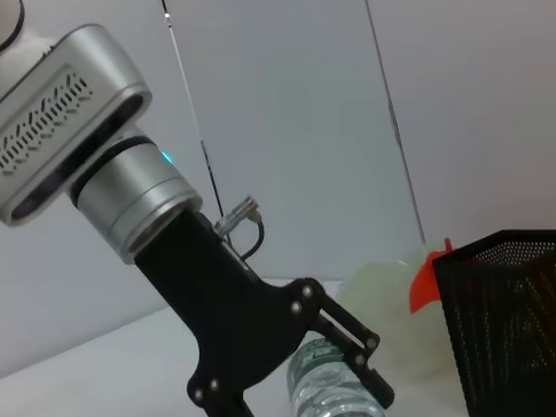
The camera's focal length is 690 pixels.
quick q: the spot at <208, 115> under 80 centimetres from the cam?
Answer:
no
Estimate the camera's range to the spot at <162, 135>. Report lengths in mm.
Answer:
1046 millimetres
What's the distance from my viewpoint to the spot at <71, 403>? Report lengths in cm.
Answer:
71.8 centimetres
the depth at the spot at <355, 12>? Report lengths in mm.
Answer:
764 millimetres
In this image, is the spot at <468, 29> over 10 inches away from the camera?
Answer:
yes
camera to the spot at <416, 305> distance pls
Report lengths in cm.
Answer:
62.2 centimetres
